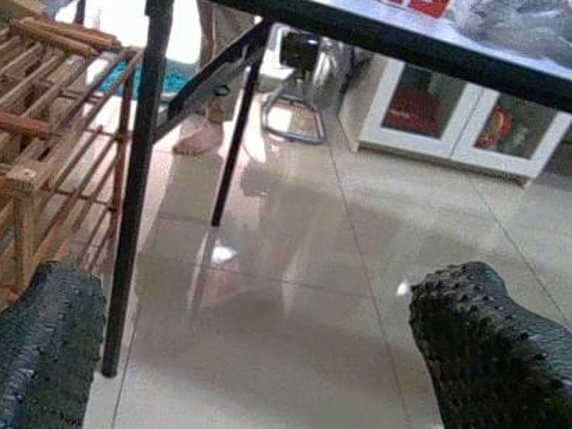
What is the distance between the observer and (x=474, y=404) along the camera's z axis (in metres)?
0.083

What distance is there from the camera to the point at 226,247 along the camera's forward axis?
1.315 meters

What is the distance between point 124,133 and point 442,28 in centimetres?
69.7

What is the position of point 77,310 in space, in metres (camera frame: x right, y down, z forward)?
(-0.031, 0.014, 0.080)

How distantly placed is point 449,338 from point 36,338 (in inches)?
2.37

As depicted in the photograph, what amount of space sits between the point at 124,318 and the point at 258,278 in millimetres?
430

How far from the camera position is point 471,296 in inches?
3.41

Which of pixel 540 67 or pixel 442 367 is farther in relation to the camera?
pixel 540 67

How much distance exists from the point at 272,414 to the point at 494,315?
0.946 m

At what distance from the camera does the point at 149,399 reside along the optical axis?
916mm

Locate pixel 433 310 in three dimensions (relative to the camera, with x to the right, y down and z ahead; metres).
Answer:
(0.024, 0.016, 0.093)

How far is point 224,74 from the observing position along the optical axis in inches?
32.79

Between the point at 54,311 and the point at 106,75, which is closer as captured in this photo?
the point at 54,311

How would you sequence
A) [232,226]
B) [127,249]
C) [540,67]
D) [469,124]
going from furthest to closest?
1. [469,124]
2. [232,226]
3. [127,249]
4. [540,67]

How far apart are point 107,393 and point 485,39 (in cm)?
74.9

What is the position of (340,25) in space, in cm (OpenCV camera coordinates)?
(5.0, -17.8, 55.4)

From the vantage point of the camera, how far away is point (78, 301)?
8.0 cm

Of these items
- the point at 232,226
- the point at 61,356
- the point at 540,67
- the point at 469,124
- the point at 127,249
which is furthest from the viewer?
the point at 469,124

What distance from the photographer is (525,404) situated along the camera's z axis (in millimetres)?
70

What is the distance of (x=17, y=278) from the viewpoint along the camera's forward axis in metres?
0.653

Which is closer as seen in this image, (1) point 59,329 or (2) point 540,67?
(1) point 59,329

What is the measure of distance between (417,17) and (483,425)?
1.887ft

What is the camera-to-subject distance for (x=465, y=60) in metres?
0.550
